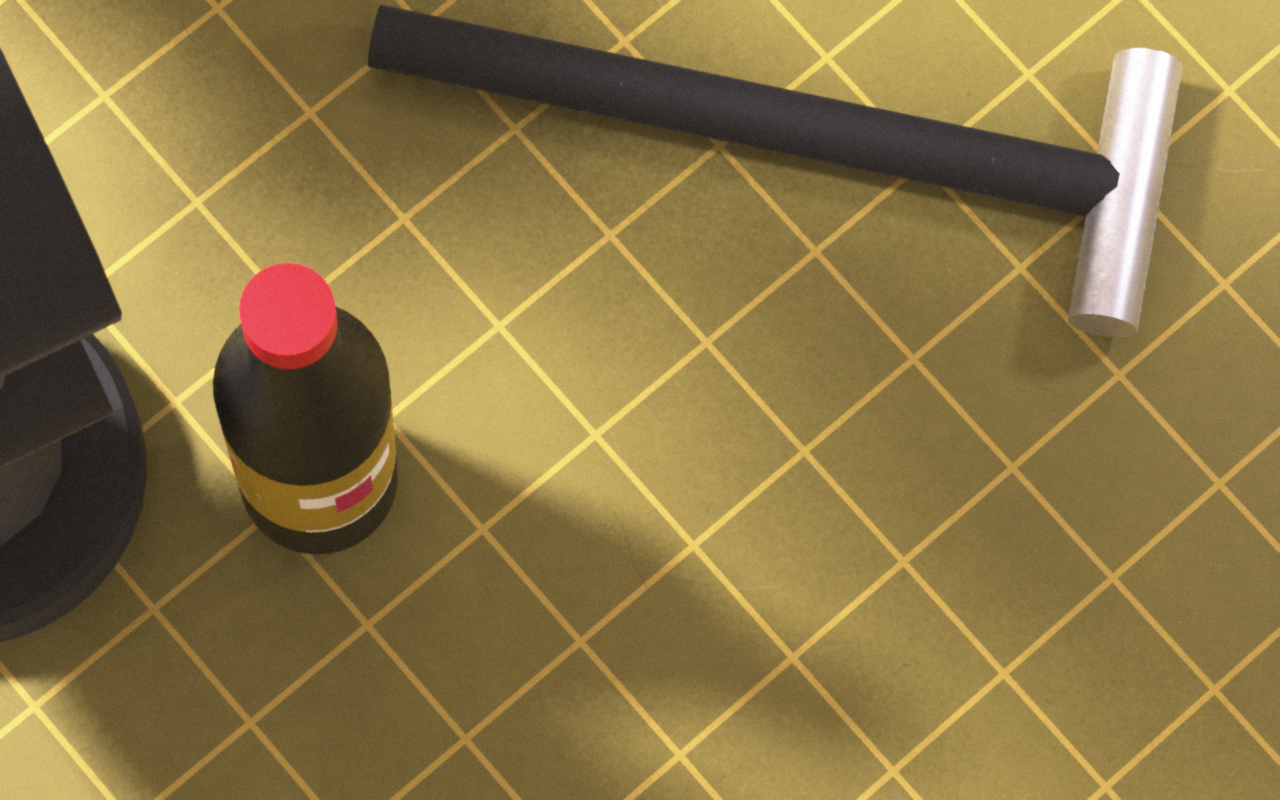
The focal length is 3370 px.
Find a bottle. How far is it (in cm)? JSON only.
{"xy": [306, 414], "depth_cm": 111.1}
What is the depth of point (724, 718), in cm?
126.4
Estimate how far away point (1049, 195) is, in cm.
130.1
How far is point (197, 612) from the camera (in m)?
1.264
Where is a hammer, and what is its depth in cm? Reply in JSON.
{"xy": [848, 135], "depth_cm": 129.8}
